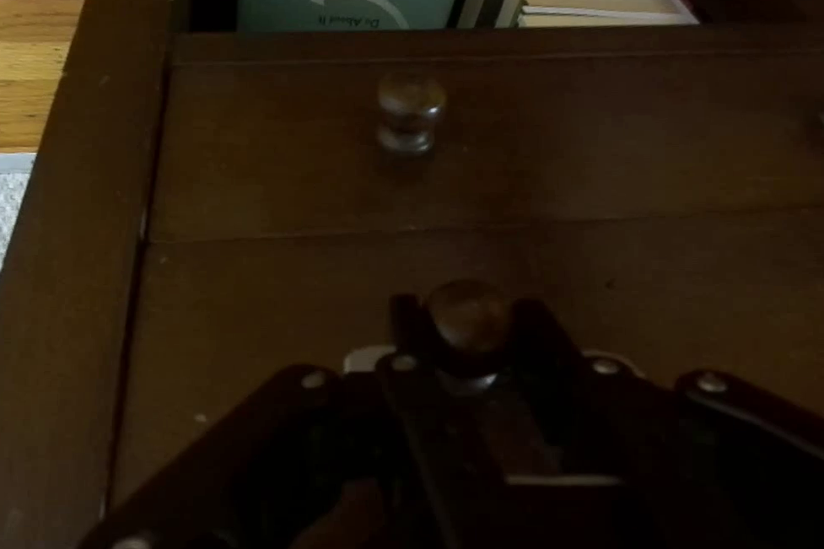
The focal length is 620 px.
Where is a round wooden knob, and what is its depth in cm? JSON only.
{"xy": [411, 93], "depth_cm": 22.6}
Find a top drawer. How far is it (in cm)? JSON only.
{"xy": [613, 135], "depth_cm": 24.9}
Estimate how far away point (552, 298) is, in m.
0.197
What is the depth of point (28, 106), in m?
0.782
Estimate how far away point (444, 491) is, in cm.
8.0
